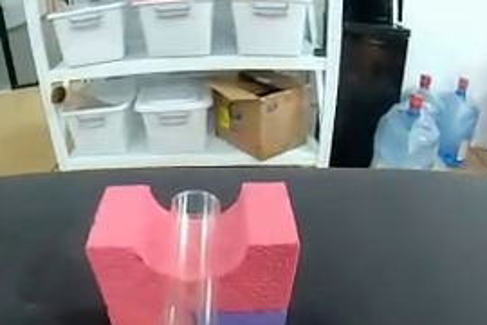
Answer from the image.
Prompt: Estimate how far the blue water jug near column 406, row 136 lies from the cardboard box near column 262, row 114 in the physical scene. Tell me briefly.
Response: approx 0.567 m

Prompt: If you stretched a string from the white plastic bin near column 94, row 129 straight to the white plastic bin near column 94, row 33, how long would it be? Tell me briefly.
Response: Straight line: 0.418 m.

